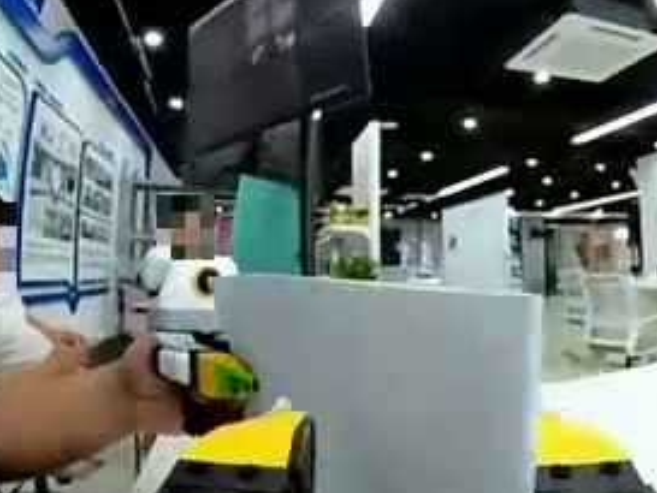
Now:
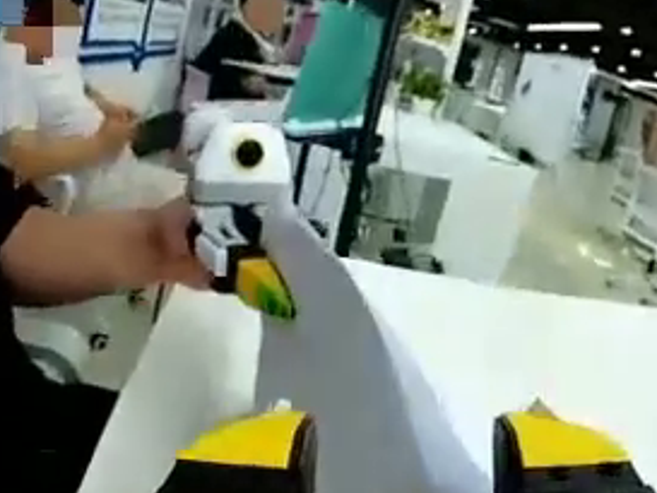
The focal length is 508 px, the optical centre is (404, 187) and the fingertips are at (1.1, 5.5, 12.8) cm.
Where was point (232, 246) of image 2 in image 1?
[193, 350]
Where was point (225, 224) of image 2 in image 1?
[187, 342]
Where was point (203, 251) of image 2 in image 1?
[166, 361]
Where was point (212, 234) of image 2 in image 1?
[175, 346]
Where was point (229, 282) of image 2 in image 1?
[193, 383]
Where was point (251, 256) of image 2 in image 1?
[213, 352]
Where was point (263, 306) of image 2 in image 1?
[226, 386]
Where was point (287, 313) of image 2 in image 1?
[250, 386]
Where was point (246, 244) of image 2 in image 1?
[208, 349]
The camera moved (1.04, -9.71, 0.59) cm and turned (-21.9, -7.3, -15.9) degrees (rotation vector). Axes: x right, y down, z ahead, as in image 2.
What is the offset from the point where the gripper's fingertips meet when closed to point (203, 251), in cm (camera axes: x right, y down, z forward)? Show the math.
In image 1: (166, 361)
Lens distortion: significant, but it mostly cancels in the depth
With the camera's turn undone = (166, 361) rotated by (21.9, 7.3, 15.9) degrees = (237, 102)
Shift in y = 102 − 251 = -149 px
Pixels from centre = 102 − 187 = -85 px
Depth = (focal length × move down − pixels from centre × move ahead) / shift = (508 × (-9.71) − (-85) × 0.59) / (-149) = (-4932.68 − (-50.15)) / (-149) = -4882.53 / (-149) = 32.8 cm
Right of the camera ≈ -13.8 cm
Down from the camera ≈ 4.4 cm
From the fingertips = (right, down, depth) − fingertips = (-13.8, 4.4, 32.8) − (1.1, 5.5, 12.8) = (-14.9, -1.1, 20.0) cm
Between the fingers? no
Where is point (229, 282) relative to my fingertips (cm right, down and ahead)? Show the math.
In image 1: (193, 383)
Lens distortion: significant, but it mostly cancels in the depth
With the camera's turn undone = (193, 383) rotated by (21.9, 7.3, 15.9) degrees = (258, 128)
Shift in y = 128 − 282 = -154 px
Pixels from centre = 128 − 187 = -59 px
Depth = (focal length × move down − pixels from centre × move ahead) / shift = (508 × (-9.71) − (-59) × 0.59) / (-154) = (-4932.68 − (-34.81)) / (-154) = -4897.87 / (-154) = 31.8 cm
Right of the camera ≈ -11.5 cm
Down from the camera ≈ 6.3 cm
From the fingertips = (right, down, depth) − fingertips = (-11.5, 6.3, 31.8) − (1.1, 5.5, 12.8) = (-12.6, 0.8, 19.0) cm
Between the fingers? no
